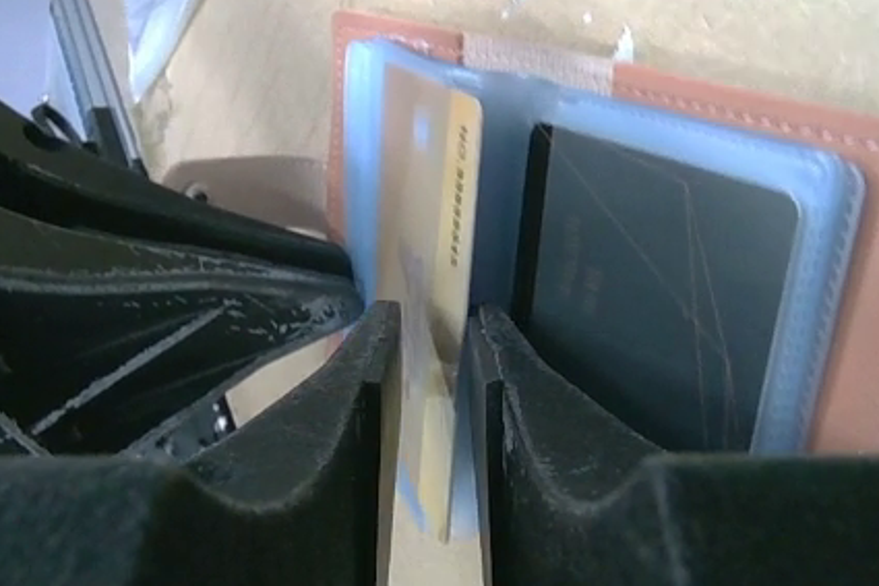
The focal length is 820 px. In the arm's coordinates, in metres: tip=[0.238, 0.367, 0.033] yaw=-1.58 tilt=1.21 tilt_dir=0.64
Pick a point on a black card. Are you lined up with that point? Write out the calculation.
Black card: pixel (654, 257)
Spot straight below the gripper: (452, 312)
Gap right in the image ≈ 0.044 m
Gap up in the image ≈ 0.012 m
Image right, in the arm's axes = (cos(yaw), sin(yaw)) = (cos(-1.58), sin(-1.58)) = (-0.009, -1.000)
Image up, in the arm's axes = (-sin(yaw), cos(yaw)) = (1.000, -0.009)
Move = gap right · image right + gap up · image up = 0.044 · (-0.009, -1.000) + 0.012 · (1.000, -0.009) = (0.012, -0.044) m
Goal = tip + move = (0.238, 0.367) + (0.012, -0.044) = (0.250, 0.323) m
Length of the move = √(0.012² + (-0.044)²) = 0.046 m
Lined up (within 0.02 m)? 0.046 ≥ 0.02, so no
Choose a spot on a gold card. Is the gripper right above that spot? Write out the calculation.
Gold card: pixel (433, 123)
Spot straight below the gripper: (452, 312)
Gap right in the image ≈ -0.005 m
Gap up in the image ≈ 0.035 m
Image right, in the arm's axes = (cos(yaw), sin(yaw)) = (cos(-1.58), sin(-1.58)) = (-0.009, -1.000)
Image up, in the arm's axes = (-sin(yaw), cos(yaw)) = (1.000, -0.009)
Move = gap right · image right + gap up · image up = -0.005 · (-0.009, -1.000) + 0.035 · (1.000, -0.009) = (0.035, 0.005) m
Goal = tip + move = (0.238, 0.367) + (0.035, 0.005) = (0.273, 0.372) m
Length of the move = √(0.035² + 0.005²) = 0.035 m
Lined up (within 0.02 m)? 0.035 ≥ 0.02, so no
